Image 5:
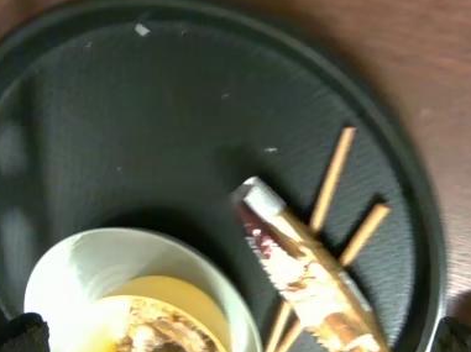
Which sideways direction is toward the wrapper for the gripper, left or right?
right
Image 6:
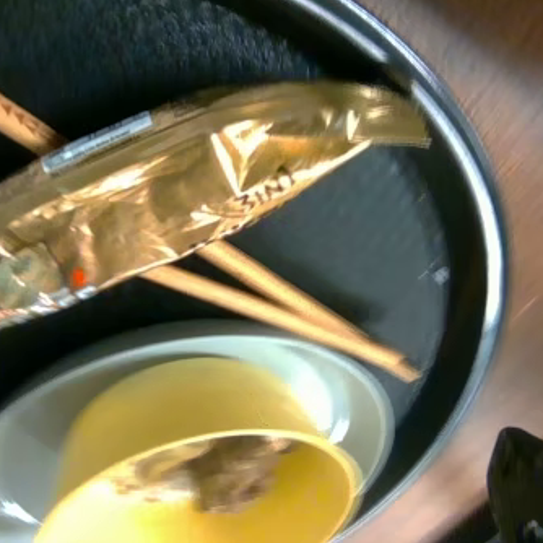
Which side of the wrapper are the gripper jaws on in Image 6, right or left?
right
